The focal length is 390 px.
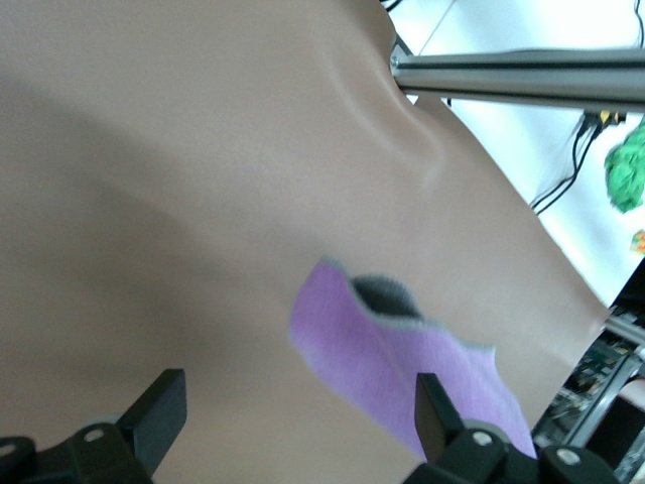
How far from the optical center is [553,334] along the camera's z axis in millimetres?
1093

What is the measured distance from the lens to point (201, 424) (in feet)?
1.934

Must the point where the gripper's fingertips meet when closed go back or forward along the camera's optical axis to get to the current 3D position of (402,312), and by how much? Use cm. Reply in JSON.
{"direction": "forward", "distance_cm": 6.3}

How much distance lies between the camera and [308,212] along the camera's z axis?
559mm

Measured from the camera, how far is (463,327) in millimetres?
853

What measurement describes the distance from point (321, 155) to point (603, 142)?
29.03 inches

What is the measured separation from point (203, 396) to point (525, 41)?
2.550ft

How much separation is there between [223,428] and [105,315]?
27.2cm

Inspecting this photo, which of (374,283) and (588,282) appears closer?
(374,283)

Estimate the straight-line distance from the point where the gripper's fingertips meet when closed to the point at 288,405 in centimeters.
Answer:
54.8

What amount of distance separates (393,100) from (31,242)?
18.89 inches

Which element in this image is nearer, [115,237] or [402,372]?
[402,372]

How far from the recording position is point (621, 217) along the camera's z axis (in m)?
1.058

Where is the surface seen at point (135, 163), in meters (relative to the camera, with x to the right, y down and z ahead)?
(-0.210, -0.091, 0.428)

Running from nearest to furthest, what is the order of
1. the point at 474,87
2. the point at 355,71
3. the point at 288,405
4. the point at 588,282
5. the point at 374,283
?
the point at 374,283
the point at 474,87
the point at 355,71
the point at 288,405
the point at 588,282

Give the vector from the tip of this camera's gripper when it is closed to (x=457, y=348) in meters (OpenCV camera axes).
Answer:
(0.073, -0.014, 0.020)

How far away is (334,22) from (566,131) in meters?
0.588

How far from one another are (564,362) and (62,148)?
1.369 metres

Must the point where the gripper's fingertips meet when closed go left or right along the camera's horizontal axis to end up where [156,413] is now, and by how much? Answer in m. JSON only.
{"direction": "left", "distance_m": 0.044}

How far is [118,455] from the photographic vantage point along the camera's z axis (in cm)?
9.6

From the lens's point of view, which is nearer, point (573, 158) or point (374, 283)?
point (374, 283)

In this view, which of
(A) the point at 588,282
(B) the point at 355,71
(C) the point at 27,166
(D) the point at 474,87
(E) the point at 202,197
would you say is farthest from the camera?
(A) the point at 588,282

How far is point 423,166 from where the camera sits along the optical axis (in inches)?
25.05

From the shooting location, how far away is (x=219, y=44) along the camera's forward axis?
0.428 meters

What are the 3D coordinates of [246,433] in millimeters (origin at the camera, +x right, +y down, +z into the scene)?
(-131, 308, 640)

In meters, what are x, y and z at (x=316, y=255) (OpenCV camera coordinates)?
(-0.013, 0.014, 0.591)

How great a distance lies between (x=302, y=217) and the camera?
1.827 feet
